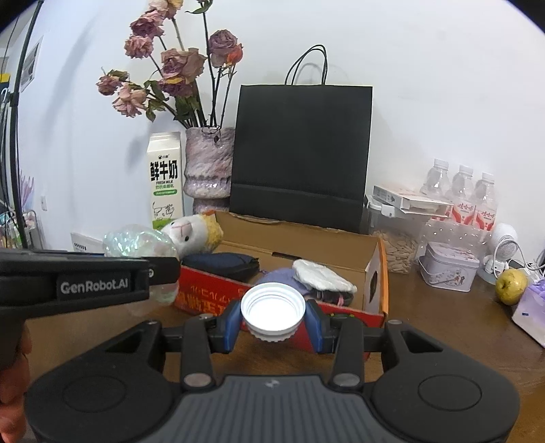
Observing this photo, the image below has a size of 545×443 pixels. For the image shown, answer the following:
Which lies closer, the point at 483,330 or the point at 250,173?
the point at 483,330

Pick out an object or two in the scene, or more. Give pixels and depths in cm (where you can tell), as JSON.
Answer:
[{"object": "round white plastic screw lid", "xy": [272, 311], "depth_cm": 13.7}, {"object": "printed tin", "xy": [448, 269], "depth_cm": 36.7}, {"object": "yellow-green apple", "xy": [511, 287]}]

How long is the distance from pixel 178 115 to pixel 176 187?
154mm

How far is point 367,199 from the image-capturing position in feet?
1.408

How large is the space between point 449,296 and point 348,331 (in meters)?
0.395

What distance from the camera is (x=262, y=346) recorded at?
259mm

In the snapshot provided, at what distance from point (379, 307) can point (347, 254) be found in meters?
0.209

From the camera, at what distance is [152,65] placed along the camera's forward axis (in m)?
0.548

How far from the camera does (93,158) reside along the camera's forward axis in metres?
0.739

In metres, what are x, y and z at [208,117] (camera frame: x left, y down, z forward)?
(0.146, -0.289, 0.506)

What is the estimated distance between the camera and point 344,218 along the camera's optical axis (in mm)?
423

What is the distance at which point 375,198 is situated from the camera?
455 millimetres

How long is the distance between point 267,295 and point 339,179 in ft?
1.044

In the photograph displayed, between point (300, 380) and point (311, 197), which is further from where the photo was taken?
point (311, 197)

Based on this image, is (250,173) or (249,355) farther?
(250,173)

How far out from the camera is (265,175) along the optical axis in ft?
1.489

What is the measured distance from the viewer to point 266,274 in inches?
14.70

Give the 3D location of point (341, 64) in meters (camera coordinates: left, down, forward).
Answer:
(-0.144, -0.386, 0.422)
